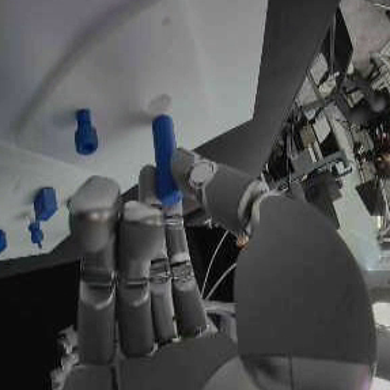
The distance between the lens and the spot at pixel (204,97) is 150 mm.
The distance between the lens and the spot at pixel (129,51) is 83 mm.
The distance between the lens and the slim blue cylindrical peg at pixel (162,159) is 128 mm.
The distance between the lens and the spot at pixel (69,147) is 117 mm.
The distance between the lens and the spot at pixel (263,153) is 391 mm.
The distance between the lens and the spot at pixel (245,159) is 377 mm.
